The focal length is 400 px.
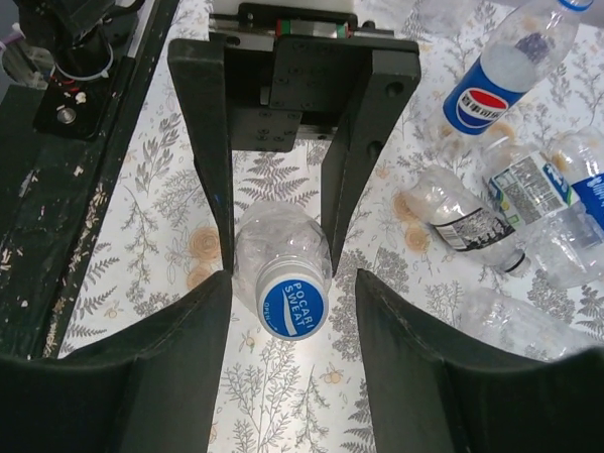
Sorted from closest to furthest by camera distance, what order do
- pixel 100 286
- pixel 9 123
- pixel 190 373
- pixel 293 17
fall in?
pixel 190 373
pixel 293 17
pixel 100 286
pixel 9 123

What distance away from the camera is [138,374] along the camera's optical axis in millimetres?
61

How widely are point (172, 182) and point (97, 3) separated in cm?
18.8

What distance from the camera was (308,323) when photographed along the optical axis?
0.16 m

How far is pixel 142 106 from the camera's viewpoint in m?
0.47

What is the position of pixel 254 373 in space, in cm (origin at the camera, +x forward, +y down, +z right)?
(39.1, 14.6, -4.7)

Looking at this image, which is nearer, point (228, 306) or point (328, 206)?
point (228, 306)

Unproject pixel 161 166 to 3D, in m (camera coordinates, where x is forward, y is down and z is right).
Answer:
(0.449, -0.068, -0.160)

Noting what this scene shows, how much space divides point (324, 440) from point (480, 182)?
356mm

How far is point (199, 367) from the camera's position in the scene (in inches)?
3.81

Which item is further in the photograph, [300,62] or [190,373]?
[300,62]

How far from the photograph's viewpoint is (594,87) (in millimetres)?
590

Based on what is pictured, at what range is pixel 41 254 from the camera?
40.4 cm

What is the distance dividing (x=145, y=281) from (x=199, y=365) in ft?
1.11

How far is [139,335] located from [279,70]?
131 mm

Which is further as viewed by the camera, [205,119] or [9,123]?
[9,123]

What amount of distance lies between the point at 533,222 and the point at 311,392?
1.001ft

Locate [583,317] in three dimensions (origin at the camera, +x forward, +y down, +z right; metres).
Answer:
(0.463, 0.106, 0.330)

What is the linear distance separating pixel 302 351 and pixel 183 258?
15.8cm

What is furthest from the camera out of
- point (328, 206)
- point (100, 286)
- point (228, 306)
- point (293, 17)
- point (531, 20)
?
point (100, 286)

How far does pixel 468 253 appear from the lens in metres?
0.44

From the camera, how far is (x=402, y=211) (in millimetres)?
474

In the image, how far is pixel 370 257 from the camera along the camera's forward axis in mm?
449
